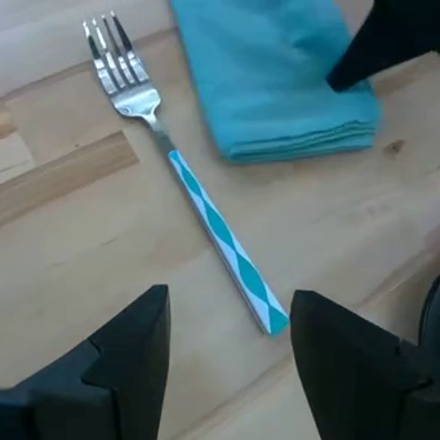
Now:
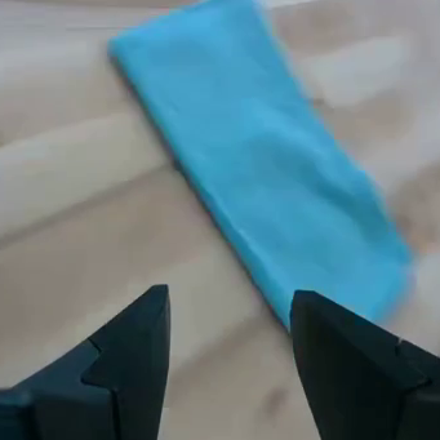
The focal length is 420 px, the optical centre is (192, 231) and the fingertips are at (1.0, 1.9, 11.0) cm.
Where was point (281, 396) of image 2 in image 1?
[400, 145]
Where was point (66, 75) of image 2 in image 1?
out of view
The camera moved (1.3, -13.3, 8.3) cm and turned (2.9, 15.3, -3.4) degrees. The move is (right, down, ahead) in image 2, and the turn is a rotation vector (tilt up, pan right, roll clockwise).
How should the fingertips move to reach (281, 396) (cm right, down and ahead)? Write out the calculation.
Match in image 1: (400, 145)
Lens distortion: small
Corrected for the turn = (400, 145) rotated by (-2.9, -15.3, 3.4) degrees = (277, 182)
Disparity in y = 182 - 396 = -214 px
Pixels from centre = 182 - 231 = -49 px
Depth = (focal length * move down - pixels from centre * move ahead) / disparity = (420 * (-13.3) - (-49) * 8.3) / (-214) = (-5586 - (-406.7)) / (-214) = -5179.3 / (-214) = 24.2 cm
Right of the camera = (x - centre x) * depth / focal length = (281 - 192) * 24.2 / 420 = 5.1 cm
Down from the camera = (y - centre y) * depth / focal length = (396 - 231) * 24.2 / 420 = 9.5 cm
Offset = (right, down, depth) - fingertips = (5.1, 9.5, 24.2) - (1.0, 1.9, 11.0) = (4.1, 7.6, 13.2) cm
Is that point where the fingertips would close? no
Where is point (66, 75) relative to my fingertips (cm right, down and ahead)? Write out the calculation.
Match in image 1: out of view, so can't triangulate
Depth ≈ 21.2 cm
Right of the camera = (x - centre x) * depth / focal length = (66 - 192) * 21.2 / 420 = -6.4 cm
Down from the camera = (y - centre y) * depth / focal length = (75 - 231) * 21.2 / 420 = -7.9 cm
Offset = (right, down, depth) - fingertips = (-6.4, -7.9, 21.2) - (1.0, 1.9, 11.0) = (-7.4, -9.8, 10.2) cm
Is that point where the fingertips would close? no
